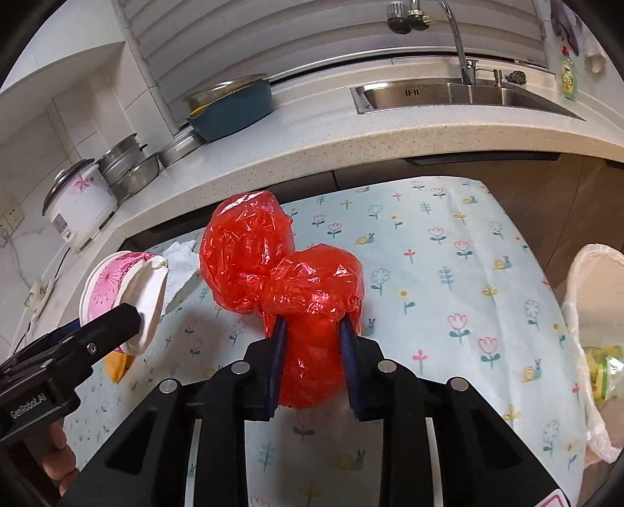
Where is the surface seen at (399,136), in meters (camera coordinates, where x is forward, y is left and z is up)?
(0.263, -0.109, 0.159)

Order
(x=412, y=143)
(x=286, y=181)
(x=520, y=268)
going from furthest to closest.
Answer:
(x=286, y=181) → (x=412, y=143) → (x=520, y=268)

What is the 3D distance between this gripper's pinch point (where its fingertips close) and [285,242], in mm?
54

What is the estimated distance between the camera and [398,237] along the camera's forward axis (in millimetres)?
226

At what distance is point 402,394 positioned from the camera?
6.1 cm

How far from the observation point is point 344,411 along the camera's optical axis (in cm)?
13.6

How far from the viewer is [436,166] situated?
28.3 centimetres

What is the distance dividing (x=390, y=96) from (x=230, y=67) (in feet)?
1.933

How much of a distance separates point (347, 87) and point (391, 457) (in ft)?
2.807

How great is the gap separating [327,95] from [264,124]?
0.243 meters

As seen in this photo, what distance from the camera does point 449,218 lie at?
22.0cm

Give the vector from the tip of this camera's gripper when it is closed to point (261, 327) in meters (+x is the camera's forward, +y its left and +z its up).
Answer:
(0.076, 0.047, -0.022)

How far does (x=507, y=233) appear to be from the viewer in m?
0.181

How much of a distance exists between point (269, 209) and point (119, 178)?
86.8 cm

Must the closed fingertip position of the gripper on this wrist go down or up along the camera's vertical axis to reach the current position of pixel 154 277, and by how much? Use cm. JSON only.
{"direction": "up", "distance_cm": 2.7}

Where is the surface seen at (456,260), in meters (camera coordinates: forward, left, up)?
(0.185, -0.125, 0.001)

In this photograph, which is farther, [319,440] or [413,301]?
[413,301]

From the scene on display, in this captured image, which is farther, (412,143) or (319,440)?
(412,143)

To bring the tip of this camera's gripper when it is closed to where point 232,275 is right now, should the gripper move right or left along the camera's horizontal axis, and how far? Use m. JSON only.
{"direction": "left", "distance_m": 0.048}

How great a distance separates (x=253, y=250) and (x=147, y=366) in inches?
8.62

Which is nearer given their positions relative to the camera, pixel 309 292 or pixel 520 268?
pixel 309 292

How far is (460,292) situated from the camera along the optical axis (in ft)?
0.540

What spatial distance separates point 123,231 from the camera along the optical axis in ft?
1.422

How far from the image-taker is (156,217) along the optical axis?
396 mm

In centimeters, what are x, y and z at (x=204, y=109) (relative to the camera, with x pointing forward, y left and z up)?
(50.0, 28.9, 40.4)

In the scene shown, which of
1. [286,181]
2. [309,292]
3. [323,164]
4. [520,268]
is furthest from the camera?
[286,181]

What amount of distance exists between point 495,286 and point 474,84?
0.741m
